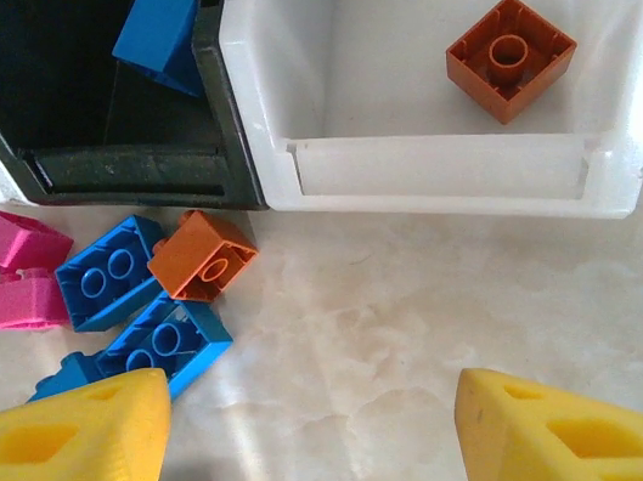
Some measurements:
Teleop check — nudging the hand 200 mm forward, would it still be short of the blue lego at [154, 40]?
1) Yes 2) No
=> 2)
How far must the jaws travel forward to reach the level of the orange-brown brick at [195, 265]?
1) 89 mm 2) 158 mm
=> 1)
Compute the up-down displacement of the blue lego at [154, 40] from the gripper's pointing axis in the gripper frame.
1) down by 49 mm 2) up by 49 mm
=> 2)
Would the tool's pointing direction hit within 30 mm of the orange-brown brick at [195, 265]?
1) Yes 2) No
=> 2)
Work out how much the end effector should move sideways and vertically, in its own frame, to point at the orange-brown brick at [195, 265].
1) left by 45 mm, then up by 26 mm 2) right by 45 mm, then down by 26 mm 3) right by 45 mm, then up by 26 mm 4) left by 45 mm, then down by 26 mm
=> 4)
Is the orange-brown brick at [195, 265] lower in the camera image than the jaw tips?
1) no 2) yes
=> 1)
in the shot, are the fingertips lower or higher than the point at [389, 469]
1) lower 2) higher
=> 2)
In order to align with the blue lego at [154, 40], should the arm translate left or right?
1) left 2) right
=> 1)
